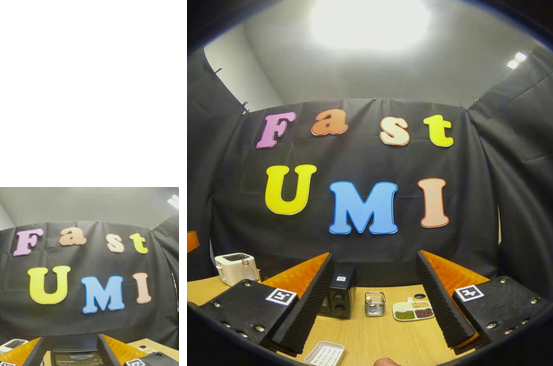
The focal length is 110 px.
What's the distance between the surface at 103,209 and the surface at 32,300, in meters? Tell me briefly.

roughly 2.214 m

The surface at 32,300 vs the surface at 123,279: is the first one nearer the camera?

yes

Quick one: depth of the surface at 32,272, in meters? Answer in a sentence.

It's 0.866 m away.

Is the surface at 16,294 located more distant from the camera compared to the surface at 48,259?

no

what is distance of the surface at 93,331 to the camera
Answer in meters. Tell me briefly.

Maybe 0.805 m.

